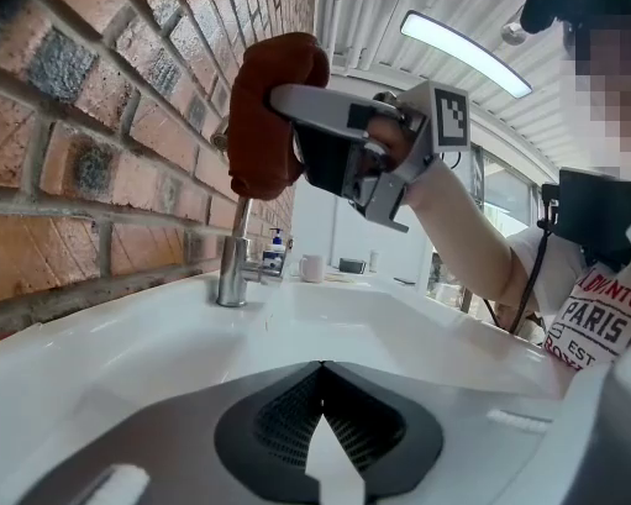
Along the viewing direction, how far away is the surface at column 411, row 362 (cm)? about 31.6 cm
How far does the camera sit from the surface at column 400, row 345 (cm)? about 38.0 cm
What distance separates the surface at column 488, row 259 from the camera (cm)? about 19.4 cm
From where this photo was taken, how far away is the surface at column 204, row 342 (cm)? about 15.6 cm
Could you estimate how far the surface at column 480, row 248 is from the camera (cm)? about 19.4 cm
